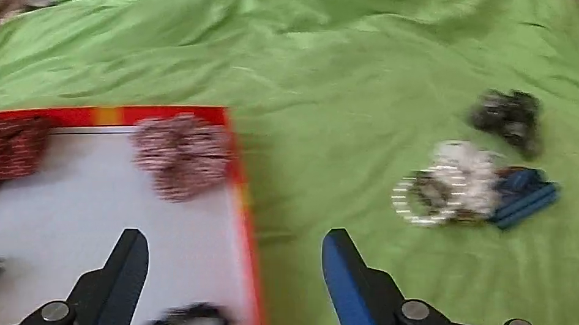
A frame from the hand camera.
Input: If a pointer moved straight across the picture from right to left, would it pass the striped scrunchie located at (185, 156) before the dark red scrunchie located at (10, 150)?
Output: Yes
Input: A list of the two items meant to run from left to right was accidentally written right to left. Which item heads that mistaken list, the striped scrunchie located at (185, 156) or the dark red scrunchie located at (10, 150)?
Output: The striped scrunchie
